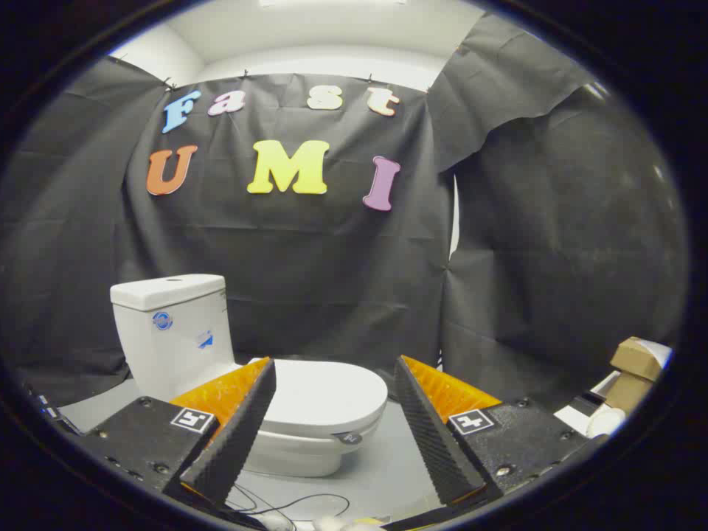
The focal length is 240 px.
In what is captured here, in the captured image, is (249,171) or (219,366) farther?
(249,171)

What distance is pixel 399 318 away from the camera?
116.0 centimetres

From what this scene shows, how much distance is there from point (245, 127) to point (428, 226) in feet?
3.737

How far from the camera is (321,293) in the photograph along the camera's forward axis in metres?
1.115

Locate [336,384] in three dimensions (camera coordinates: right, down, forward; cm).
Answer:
(-4.2, 35.9, 55.0)

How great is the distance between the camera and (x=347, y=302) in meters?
1.143

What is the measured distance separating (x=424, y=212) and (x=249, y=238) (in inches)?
34.42

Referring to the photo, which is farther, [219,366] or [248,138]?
[248,138]

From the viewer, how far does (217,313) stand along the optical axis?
59.9cm

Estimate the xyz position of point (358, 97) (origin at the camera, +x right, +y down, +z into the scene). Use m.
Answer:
(0.045, -1.179, 1.093)

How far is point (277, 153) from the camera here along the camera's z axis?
1.012 metres

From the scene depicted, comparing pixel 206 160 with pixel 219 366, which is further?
pixel 206 160

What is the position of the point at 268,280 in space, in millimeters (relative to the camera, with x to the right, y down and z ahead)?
(-397, 81, 1062)

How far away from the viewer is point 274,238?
104.7cm

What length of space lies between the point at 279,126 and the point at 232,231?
26.96 inches

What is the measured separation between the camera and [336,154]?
1.081 meters

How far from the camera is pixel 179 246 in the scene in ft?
3.052

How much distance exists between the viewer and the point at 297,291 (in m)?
1.093

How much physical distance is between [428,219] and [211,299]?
3.418 feet

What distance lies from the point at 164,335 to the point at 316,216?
87.7 cm

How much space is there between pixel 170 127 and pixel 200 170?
0.510m
